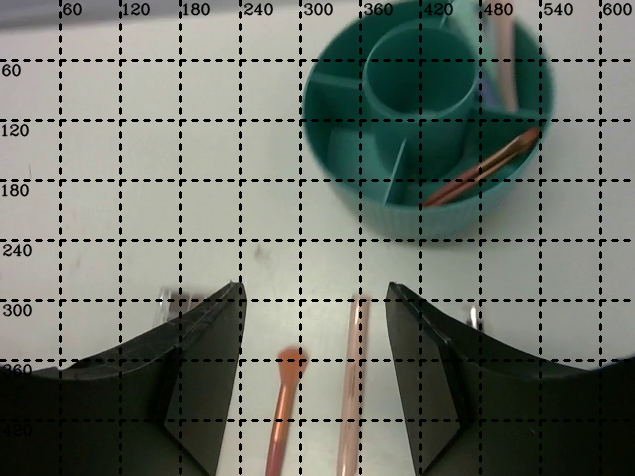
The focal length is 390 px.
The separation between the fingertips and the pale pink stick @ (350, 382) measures 16.8 cm.
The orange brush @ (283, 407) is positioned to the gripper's left.
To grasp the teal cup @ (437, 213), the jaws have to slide right.
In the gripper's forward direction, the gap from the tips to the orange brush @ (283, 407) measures 1.4 cm.
